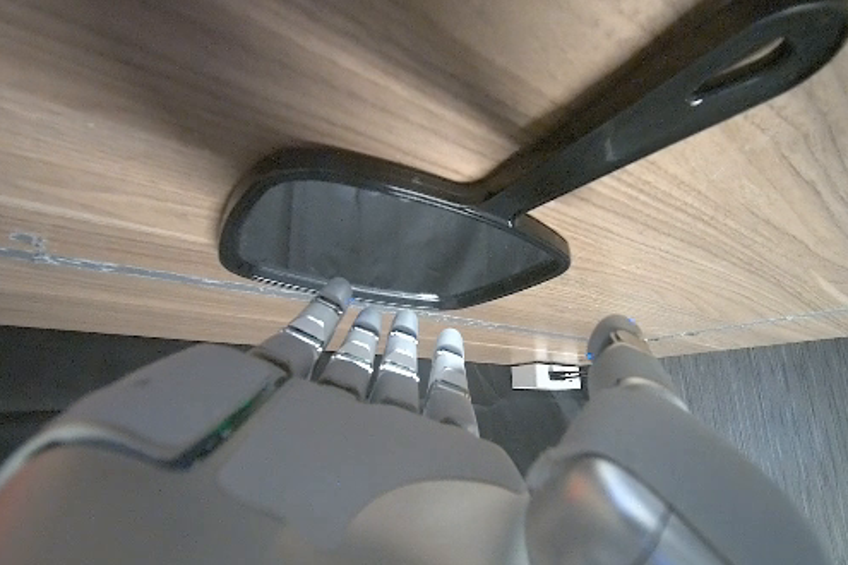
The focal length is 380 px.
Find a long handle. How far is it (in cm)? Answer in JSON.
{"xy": [728, 59], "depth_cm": 9.4}
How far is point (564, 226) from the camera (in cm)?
19.8
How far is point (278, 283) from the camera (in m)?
0.251
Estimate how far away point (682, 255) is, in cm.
23.9
